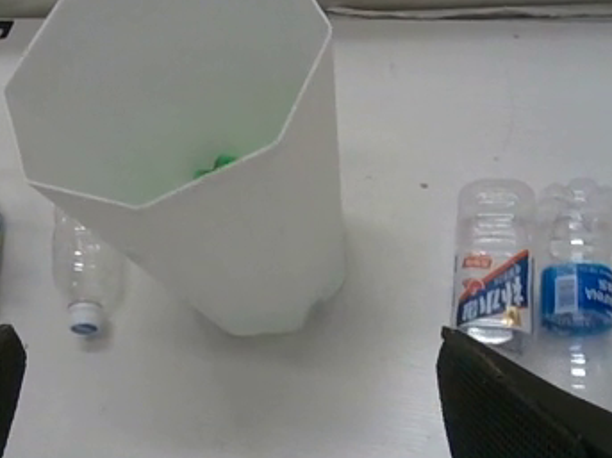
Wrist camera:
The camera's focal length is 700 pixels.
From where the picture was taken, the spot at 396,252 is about 66.4 cm away.
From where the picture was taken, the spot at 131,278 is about 70.9 cm away.
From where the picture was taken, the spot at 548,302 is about 56.1 cm away.
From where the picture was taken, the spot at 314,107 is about 42.8 cm away.
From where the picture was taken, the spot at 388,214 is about 68.6 cm away.
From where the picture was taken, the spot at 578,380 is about 57.1 cm away.
